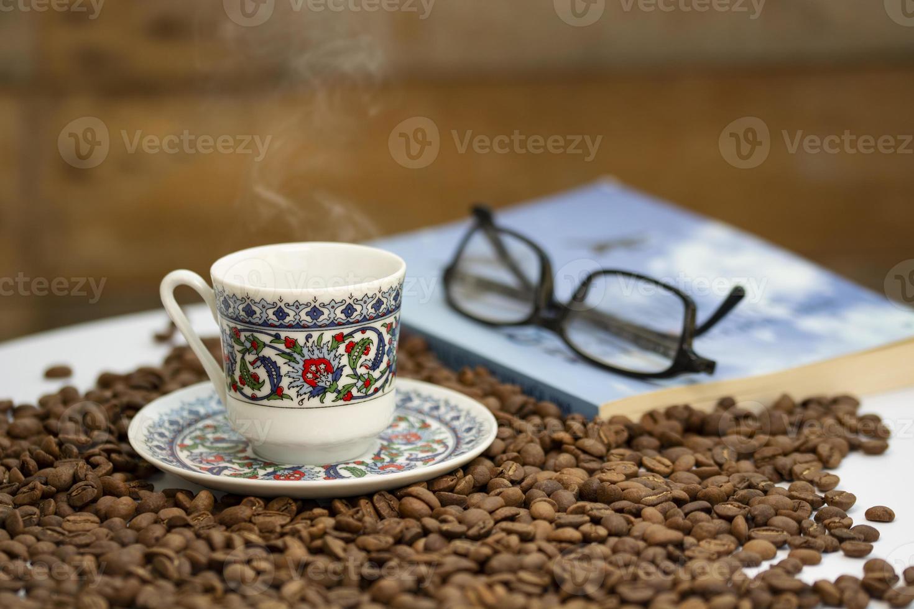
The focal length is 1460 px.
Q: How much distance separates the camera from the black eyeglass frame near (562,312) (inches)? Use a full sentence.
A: The black eyeglass frame near (562,312) appears at a camera distance of 23.6 in.
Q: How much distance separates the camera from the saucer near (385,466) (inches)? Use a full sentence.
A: The saucer near (385,466) appears at a camera distance of 19.2 in.
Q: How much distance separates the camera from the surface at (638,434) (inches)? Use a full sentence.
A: The surface at (638,434) appears at a camera distance of 20.7 in.
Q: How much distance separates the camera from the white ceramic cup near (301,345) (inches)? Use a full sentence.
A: The white ceramic cup near (301,345) appears at a camera distance of 18.6 in.
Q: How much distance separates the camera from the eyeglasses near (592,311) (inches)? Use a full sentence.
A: The eyeglasses near (592,311) appears at a camera distance of 24.0 in.
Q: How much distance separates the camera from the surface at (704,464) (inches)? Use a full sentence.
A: The surface at (704,464) appears at a camera distance of 19.9 in.
